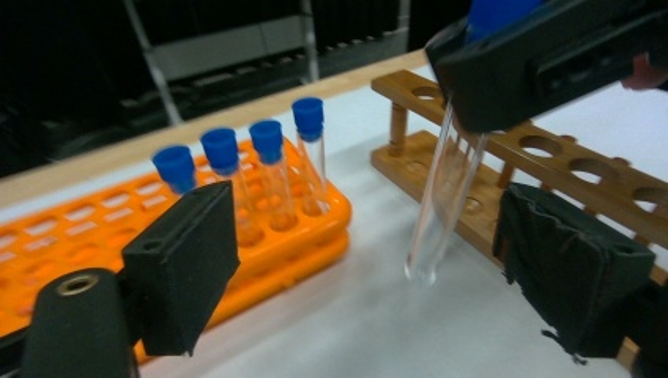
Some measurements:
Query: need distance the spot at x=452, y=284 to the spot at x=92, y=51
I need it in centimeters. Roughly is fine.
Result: Approximately 157 cm.
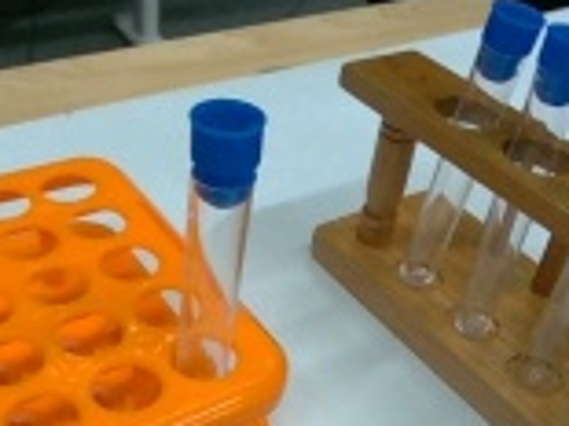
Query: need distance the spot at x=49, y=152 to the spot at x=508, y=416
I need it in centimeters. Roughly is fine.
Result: Approximately 24 cm.
